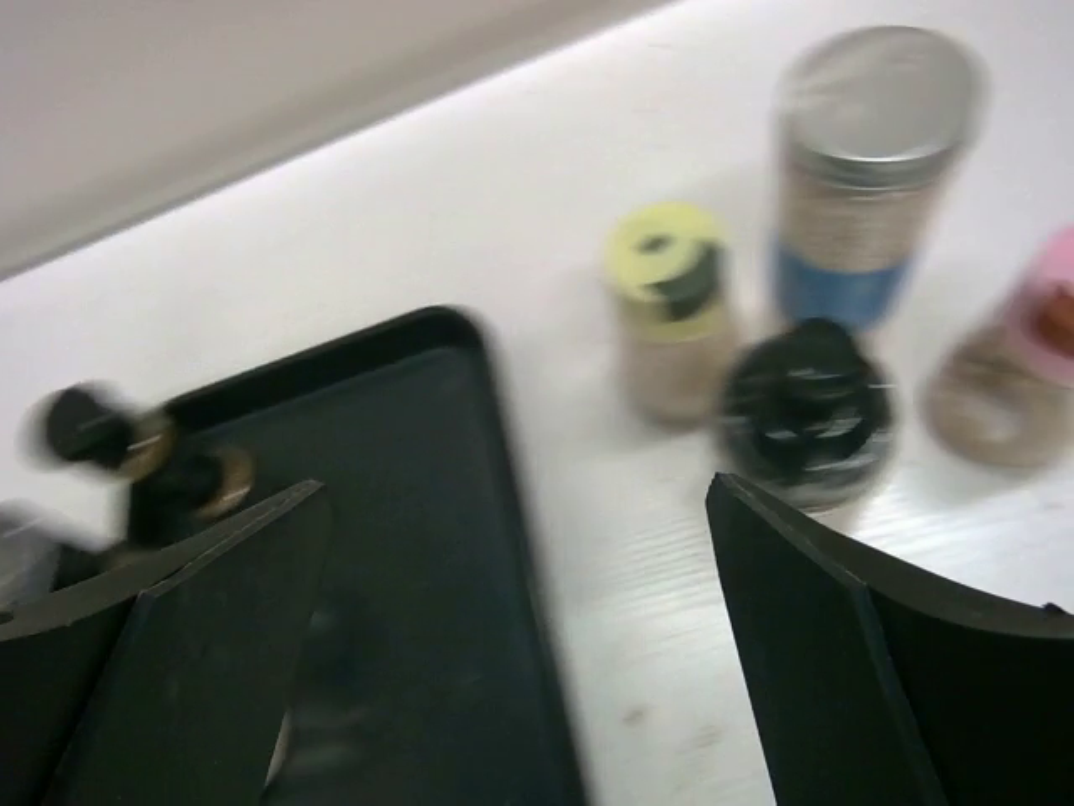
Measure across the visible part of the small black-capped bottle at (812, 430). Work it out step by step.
Physical size ≈ 5.8 cm
Opposite edges: (750, 351), (862, 493)
Size in pixels = sqrt((862 - 750)^2 + (493 - 351)^2) = 181 px
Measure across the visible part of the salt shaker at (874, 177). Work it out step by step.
Physical size ≈ 4.9 cm
Opposite edges: (781, 166), (941, 185)
Size in pixels = sqrt((941 - 781)^2 + (185 - 166)^2) = 161 px
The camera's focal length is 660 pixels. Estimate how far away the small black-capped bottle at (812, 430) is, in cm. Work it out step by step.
Depth = focal length * physical size / size in pixels = 660 * 5.8 / 181 = 21.1 cm
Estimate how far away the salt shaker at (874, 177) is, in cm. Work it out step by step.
Depth = focal length * physical size / size in pixels = 660 * 4.9 / 161 = 20.1 cm
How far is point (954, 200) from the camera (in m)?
0.345
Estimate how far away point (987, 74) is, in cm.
36.9
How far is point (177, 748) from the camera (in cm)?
8.6
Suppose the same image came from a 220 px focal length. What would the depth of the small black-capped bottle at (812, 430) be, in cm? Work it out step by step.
Depth = focal length * physical size / size in pixels = 220 * 5.8 / 181 = 7.0 cm
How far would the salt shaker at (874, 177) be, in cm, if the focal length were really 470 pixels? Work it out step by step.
Depth = focal length * physical size / size in pixels = 470 * 4.9 / 161 = 14.3 cm
